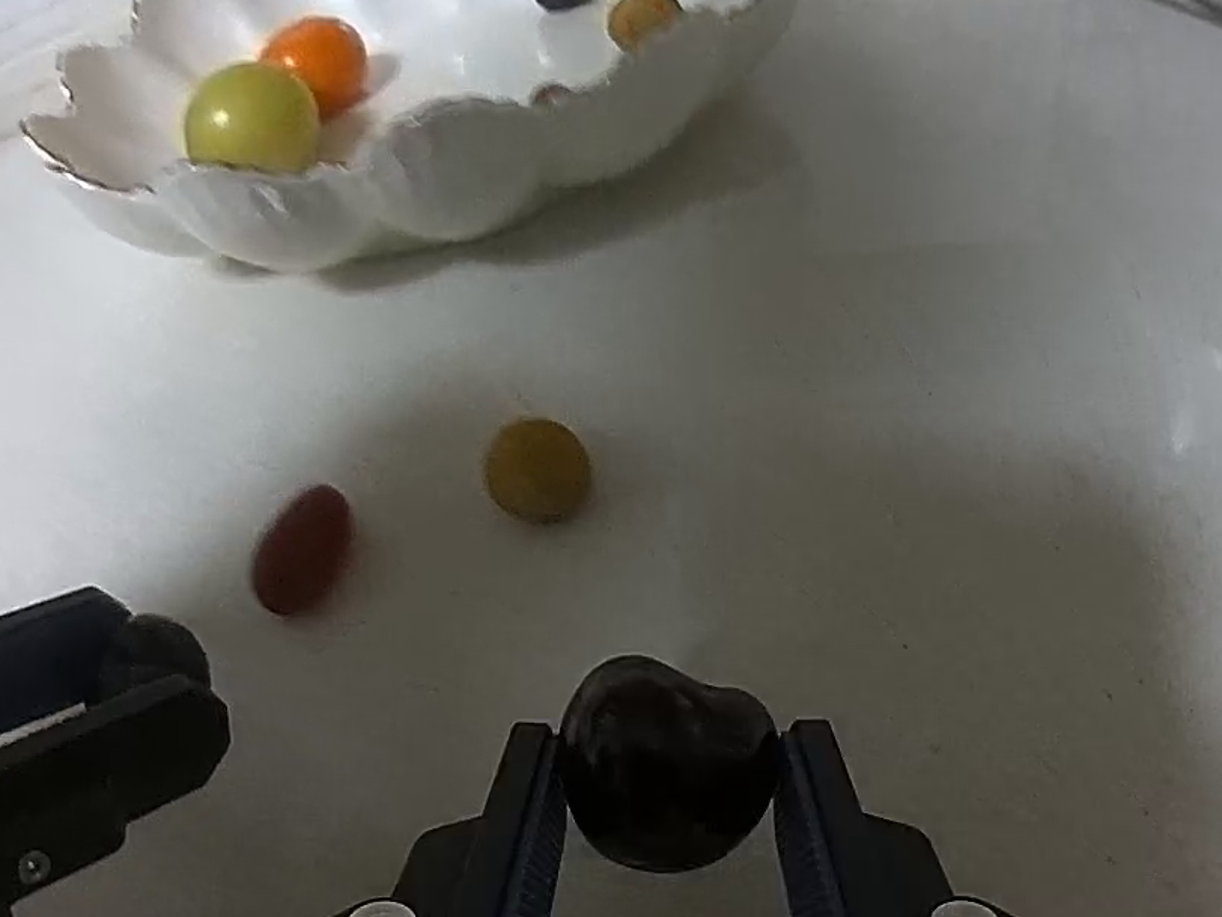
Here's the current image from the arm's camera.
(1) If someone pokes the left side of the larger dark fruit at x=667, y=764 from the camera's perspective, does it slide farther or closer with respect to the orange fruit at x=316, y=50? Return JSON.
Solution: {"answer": "farther"}
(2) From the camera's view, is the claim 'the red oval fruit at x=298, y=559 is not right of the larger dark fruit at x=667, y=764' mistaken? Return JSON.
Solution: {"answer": "no"}
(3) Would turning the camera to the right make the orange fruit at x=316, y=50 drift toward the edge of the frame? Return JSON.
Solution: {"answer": "yes"}
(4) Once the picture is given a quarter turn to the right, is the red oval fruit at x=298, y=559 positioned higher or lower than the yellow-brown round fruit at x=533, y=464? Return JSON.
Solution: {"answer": "higher"}
